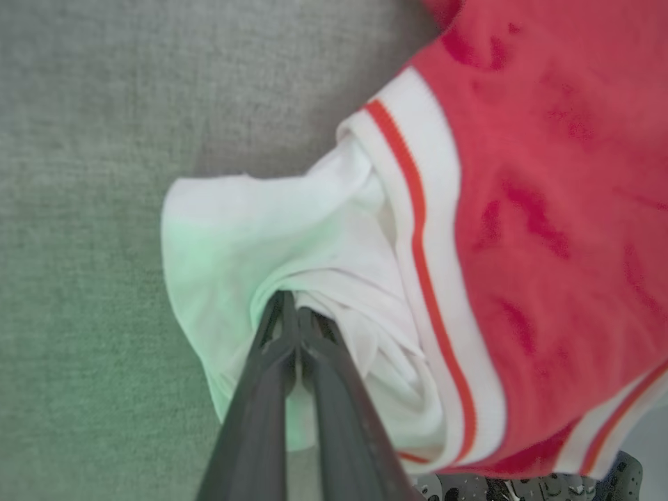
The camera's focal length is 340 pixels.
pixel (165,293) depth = 9.0 centimeters
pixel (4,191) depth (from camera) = 7.2 centimeters
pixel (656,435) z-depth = 88.7 centimeters
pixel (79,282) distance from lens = 8.1 centimeters
